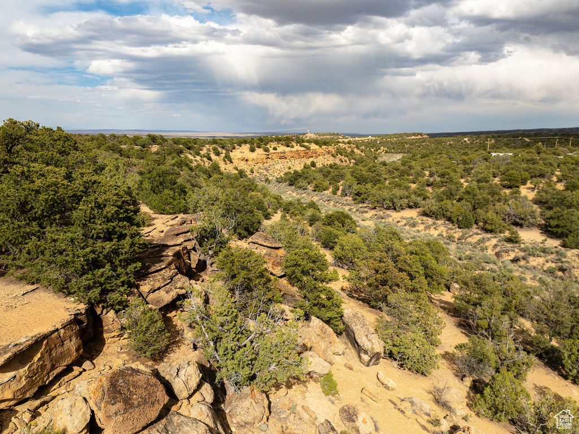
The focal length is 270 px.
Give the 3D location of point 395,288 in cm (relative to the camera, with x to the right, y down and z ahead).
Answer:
(704, 475, 1771)

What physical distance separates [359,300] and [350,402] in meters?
9.24

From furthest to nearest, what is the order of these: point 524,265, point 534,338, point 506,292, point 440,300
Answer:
point 524,265
point 440,300
point 506,292
point 534,338

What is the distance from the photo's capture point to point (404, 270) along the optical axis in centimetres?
1953

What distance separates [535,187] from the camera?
43.9 meters

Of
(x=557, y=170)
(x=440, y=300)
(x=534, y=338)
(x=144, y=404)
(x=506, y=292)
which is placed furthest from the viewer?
(x=557, y=170)

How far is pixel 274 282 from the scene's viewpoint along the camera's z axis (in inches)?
586

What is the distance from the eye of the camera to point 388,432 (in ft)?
33.0

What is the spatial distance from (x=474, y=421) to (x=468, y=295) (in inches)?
367

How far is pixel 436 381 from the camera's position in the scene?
1342 centimetres

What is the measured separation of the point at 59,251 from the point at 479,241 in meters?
37.9

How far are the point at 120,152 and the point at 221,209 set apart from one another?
115ft

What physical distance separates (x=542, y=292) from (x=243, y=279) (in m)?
19.8

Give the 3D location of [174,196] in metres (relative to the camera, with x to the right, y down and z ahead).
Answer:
(-10.79, -1.97, 24.95)

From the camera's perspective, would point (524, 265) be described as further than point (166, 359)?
Yes

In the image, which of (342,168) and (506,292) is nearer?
(506,292)

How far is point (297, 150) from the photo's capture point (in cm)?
7512

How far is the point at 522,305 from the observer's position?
679 inches

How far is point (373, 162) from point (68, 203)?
240 ft

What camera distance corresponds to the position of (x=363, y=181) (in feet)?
182

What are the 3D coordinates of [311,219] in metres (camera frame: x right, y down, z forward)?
(2.86, 0.35, 34.75)

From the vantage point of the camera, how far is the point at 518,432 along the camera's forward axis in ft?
35.0

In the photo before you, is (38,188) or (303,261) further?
(303,261)
